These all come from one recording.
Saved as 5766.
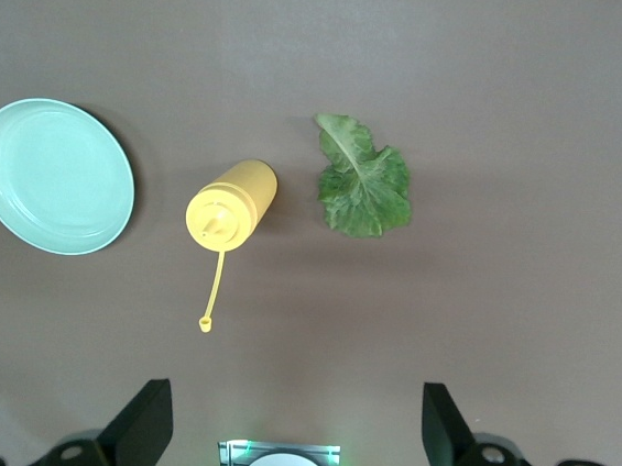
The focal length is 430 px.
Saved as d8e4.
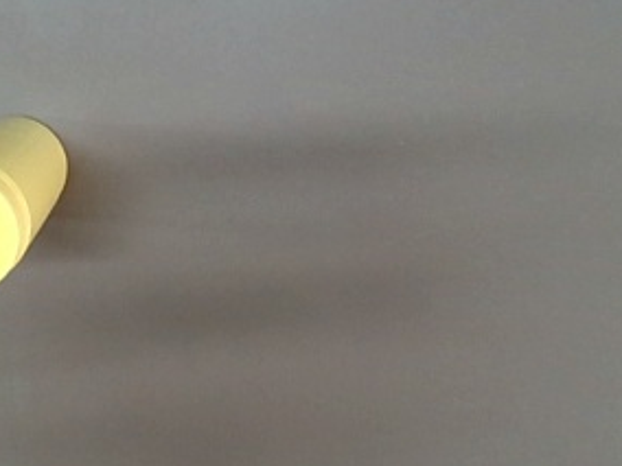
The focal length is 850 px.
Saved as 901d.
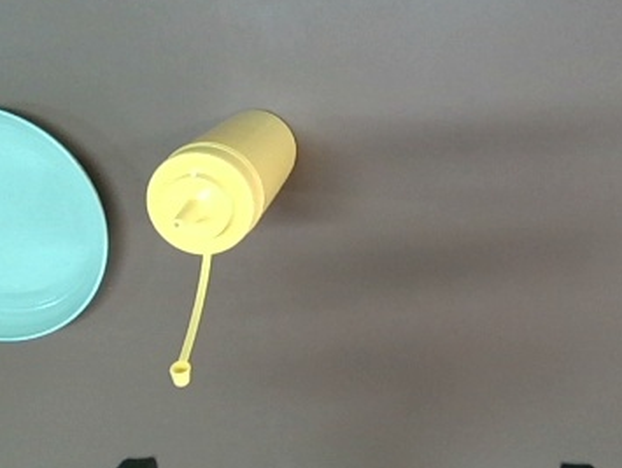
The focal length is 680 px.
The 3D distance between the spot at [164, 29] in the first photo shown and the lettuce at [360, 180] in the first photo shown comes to 29.2 cm.
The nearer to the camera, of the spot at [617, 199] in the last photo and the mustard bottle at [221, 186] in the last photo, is the mustard bottle at [221, 186] in the last photo.
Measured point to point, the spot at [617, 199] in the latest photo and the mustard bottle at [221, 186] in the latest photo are 32.3 cm apart.
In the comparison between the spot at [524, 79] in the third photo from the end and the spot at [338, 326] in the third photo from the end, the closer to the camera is the spot at [524, 79] in the third photo from the end.
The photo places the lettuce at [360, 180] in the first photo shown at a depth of 52.8 cm.
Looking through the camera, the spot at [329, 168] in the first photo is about 54.2 cm away.
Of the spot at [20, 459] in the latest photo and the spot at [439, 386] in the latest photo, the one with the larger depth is the spot at [20, 459] in the latest photo.
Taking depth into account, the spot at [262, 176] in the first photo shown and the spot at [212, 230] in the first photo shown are 12.9 cm apart.
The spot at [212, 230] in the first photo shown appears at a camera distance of 39.3 cm.
